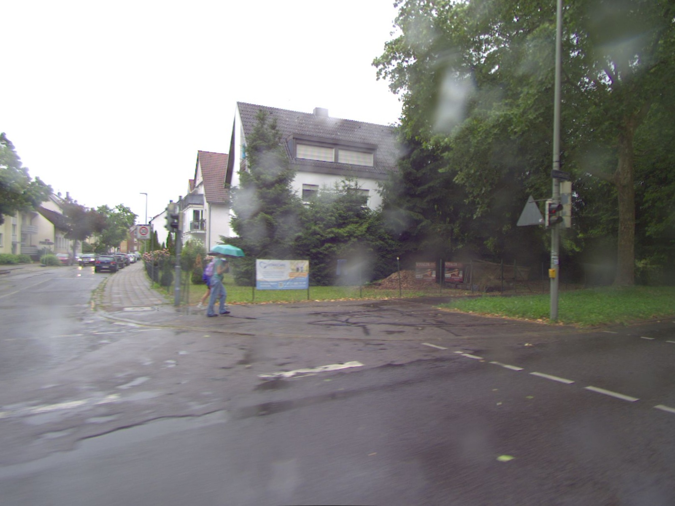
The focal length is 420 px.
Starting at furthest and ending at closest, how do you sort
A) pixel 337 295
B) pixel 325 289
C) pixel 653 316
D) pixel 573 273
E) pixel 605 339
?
pixel 573 273
pixel 325 289
pixel 337 295
pixel 653 316
pixel 605 339

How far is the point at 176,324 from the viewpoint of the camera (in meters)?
8.93

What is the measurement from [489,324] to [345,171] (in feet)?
68.6

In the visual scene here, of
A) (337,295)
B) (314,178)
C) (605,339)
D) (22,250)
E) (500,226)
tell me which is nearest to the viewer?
(605,339)

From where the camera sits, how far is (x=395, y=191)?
25306mm

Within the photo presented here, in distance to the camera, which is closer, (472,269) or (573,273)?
(472,269)

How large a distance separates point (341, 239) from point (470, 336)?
53.0ft

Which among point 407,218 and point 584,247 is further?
point 584,247

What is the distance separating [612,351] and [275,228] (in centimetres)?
1759

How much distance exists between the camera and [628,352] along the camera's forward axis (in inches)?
263

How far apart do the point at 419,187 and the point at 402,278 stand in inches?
233

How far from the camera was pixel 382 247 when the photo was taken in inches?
973

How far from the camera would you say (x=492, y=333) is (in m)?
8.17

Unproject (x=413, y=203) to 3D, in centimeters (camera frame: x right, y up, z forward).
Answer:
(454, 285, 2490)

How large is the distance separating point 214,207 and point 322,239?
917 inches

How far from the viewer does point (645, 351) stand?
261 inches

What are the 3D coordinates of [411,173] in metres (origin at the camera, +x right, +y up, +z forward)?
(4.42, 4.57, 24.95)

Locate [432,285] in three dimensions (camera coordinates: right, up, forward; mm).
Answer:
(4866, -1601, 21361)

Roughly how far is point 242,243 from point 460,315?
14.3 metres

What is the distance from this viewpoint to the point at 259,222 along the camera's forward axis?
21727mm

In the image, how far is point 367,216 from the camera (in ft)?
80.2

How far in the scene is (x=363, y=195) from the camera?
25089 millimetres

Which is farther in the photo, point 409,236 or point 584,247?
point 584,247
